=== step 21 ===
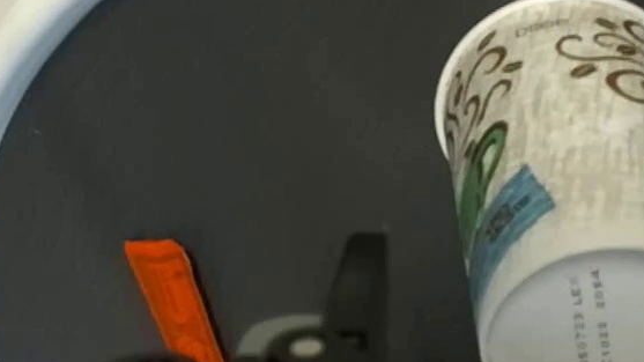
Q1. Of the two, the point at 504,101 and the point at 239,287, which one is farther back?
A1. the point at 239,287

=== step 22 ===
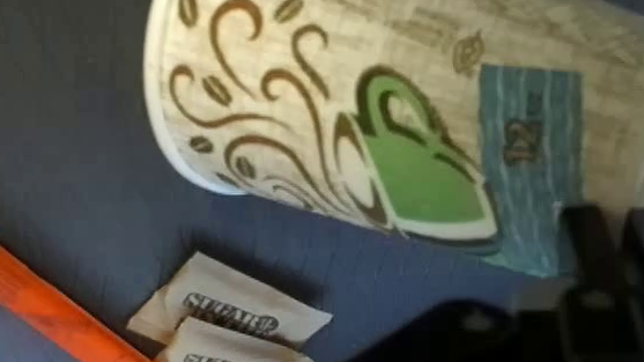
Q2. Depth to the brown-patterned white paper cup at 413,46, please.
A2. roughly 16.5 centimetres

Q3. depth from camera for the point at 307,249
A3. roughly 31.9 centimetres

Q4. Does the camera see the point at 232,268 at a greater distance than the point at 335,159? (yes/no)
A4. yes

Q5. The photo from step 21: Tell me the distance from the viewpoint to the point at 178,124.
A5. roughly 30.9 centimetres

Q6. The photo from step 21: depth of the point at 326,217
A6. roughly 31.9 centimetres

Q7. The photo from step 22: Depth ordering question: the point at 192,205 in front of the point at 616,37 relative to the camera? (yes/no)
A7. no

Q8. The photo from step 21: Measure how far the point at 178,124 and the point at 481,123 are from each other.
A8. roughly 11.8 centimetres

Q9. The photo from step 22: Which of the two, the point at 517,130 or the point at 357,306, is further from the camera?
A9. the point at 357,306

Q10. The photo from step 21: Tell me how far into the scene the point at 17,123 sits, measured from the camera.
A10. roughly 31.9 centimetres

